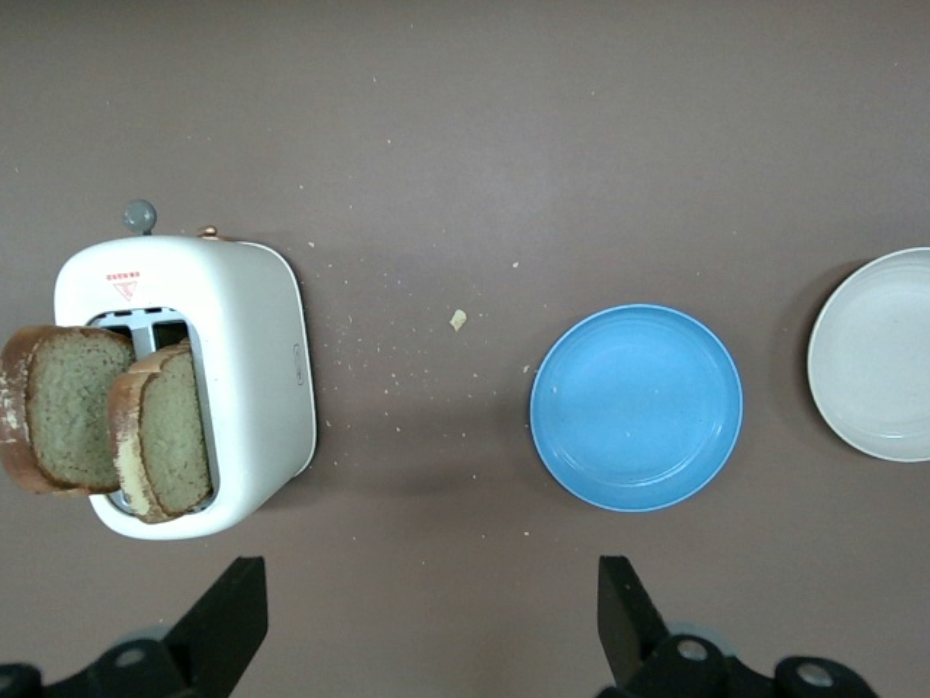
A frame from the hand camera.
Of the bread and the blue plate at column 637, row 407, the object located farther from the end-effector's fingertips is the blue plate.
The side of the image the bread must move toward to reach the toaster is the right.
